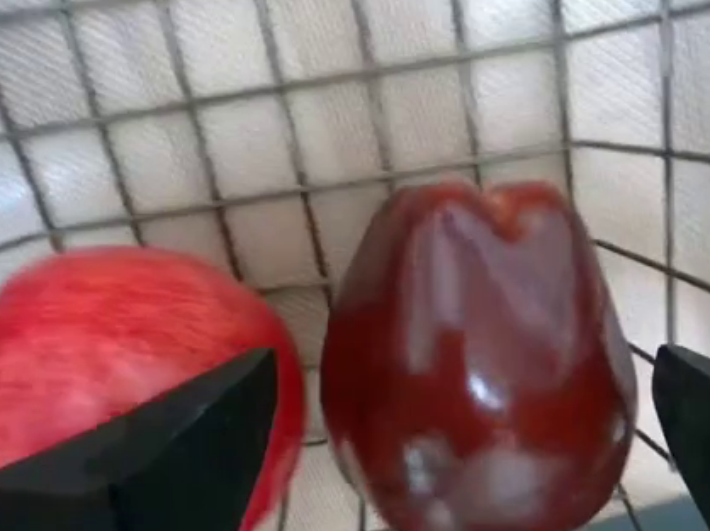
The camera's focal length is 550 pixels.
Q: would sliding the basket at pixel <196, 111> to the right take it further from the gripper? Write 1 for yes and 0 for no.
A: 0
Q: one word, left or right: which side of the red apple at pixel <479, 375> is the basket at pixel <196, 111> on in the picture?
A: Left.
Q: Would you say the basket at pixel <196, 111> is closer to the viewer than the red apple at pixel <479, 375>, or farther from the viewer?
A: Farther.
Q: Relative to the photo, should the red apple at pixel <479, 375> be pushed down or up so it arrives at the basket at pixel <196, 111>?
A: Up.
